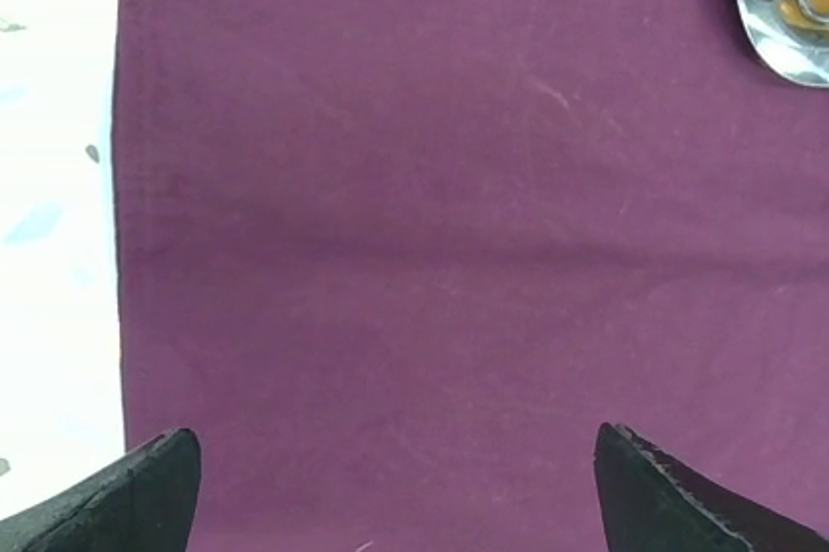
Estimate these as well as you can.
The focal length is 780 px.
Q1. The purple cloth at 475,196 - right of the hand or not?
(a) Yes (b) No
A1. a

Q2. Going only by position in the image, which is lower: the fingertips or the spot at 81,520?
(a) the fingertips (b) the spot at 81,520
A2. b

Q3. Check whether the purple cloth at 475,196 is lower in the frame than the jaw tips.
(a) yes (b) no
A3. b

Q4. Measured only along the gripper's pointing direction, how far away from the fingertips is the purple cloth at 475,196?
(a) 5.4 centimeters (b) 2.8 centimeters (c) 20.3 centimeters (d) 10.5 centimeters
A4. d

